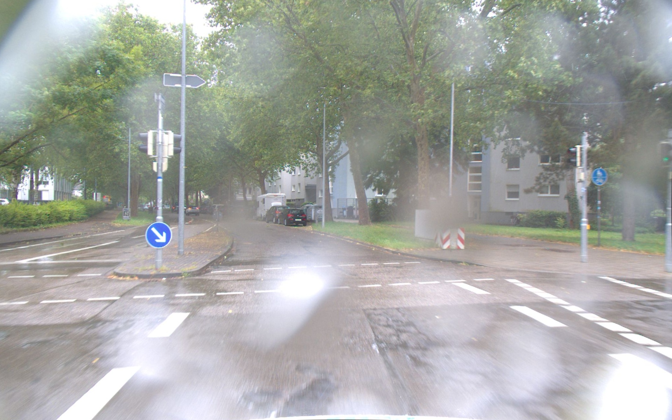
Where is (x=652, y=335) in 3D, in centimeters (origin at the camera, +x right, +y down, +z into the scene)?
(376, 149, 683)

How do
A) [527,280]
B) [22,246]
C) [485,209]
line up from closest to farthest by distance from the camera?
[527,280], [22,246], [485,209]

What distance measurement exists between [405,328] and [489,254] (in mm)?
10893

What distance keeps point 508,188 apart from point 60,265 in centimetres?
4801

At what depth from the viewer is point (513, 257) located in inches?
662

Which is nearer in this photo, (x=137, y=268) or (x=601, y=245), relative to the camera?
(x=137, y=268)

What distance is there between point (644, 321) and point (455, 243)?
12.1 meters

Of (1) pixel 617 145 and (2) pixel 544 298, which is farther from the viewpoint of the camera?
(1) pixel 617 145

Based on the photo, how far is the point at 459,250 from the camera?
19865mm

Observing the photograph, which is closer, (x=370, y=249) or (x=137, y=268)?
(x=137, y=268)

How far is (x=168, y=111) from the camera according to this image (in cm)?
5816

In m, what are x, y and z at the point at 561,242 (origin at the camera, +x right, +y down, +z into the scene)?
(8.94, 1.39, 22.94)

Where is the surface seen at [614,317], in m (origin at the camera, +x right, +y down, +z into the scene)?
(3.86, 1.49, 8.00)

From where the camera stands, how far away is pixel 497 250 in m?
18.9

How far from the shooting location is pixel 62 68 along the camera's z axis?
23492mm

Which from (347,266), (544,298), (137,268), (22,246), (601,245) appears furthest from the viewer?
(22,246)

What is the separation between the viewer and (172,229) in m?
13.6

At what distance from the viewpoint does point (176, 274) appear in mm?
13457

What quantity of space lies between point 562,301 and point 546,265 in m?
6.08

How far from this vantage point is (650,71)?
18.9 metres

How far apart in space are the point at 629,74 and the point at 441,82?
662cm

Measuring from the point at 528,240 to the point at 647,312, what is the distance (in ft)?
52.1

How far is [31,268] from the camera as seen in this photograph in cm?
1258
